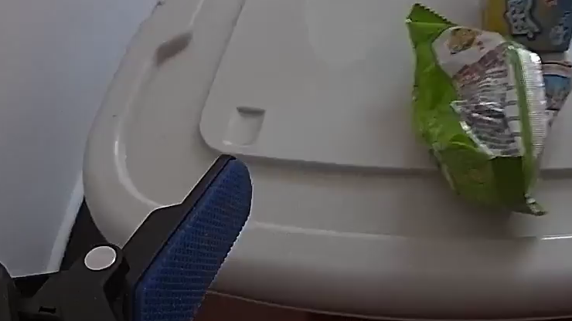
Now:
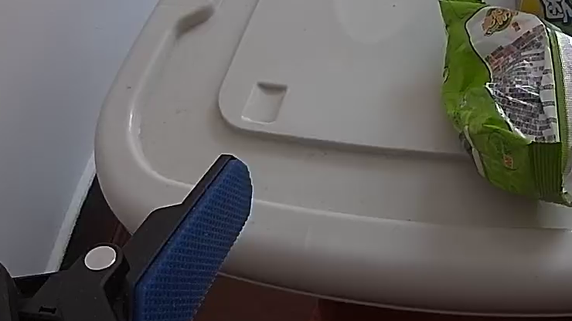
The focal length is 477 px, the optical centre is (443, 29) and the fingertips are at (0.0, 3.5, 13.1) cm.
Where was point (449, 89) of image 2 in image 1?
[419, 108]
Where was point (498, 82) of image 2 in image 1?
[463, 100]
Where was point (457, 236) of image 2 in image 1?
[432, 248]
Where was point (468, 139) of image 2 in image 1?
[438, 155]
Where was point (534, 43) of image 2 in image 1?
[497, 61]
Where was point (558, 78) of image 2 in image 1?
[521, 94]
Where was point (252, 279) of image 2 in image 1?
[240, 296]
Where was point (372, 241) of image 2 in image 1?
[352, 255]
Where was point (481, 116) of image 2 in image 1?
[448, 133]
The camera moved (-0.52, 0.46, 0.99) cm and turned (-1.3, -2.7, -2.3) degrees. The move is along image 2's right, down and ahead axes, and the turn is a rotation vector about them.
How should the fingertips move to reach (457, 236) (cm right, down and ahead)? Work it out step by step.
In image 1: (432, 248)
Lens distortion: too large to triangulate
Estimated depth ~ 18.4 cm
Right of the camera ~ 0.6 cm
Down from the camera ~ 8.6 cm
From the fingertips = (right, down, depth) - fingertips = (0.6, 8.6, 18.4) - (0.0, 3.5, 13.1) = (0.6, 5.1, 5.3) cm
Is that point where the fingertips would close? no
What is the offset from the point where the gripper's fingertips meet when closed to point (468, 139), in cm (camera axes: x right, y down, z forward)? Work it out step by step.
In image 1: (438, 155)
Lens distortion: too large to triangulate
Estimated depth ~ 19.6 cm
Right of the camera = (x - centre x) * depth / focal length = (468 - 443) * 19.6 / 477 = 1.0 cm
Down from the camera = (y - centre y) * depth / focal length = (139 - 29) * 19.6 / 477 = 4.5 cm
From the fingertips = (right, down, depth) - fingertips = (1.0, 4.5, 19.6) - (0.0, 3.5, 13.1) = (1.0, 1.0, 6.5) cm
Is that point where the fingertips would close? no
